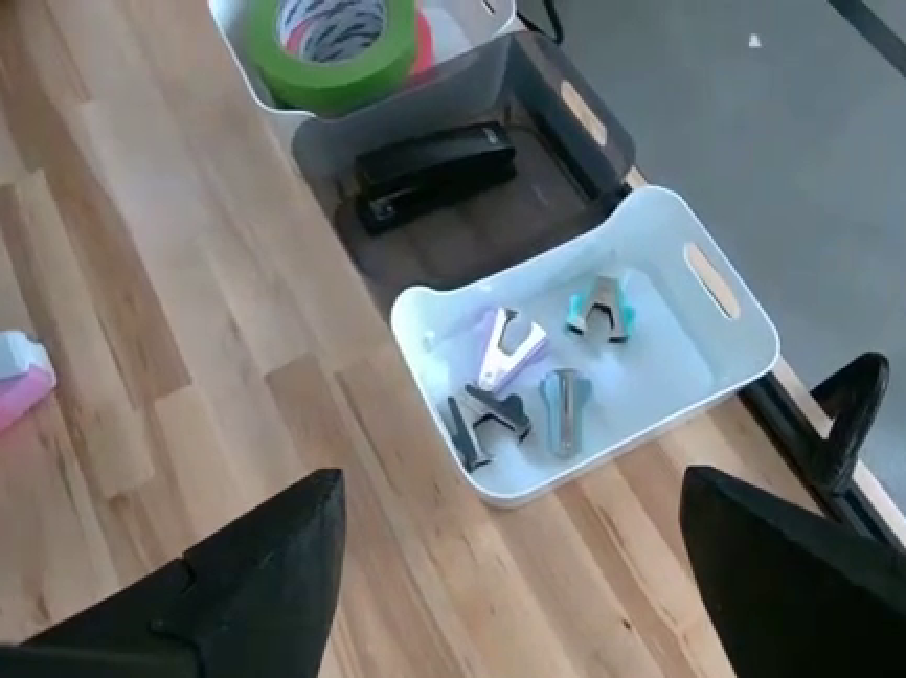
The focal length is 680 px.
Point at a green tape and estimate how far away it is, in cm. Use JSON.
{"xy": [329, 86], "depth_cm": 45.8}
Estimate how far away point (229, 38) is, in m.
0.480
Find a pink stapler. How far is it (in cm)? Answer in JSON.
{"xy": [17, 375], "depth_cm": 43.6}
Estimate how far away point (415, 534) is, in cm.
42.9
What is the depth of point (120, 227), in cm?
51.6
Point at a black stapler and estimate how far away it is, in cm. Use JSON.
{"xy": [427, 170], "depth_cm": 47.1}
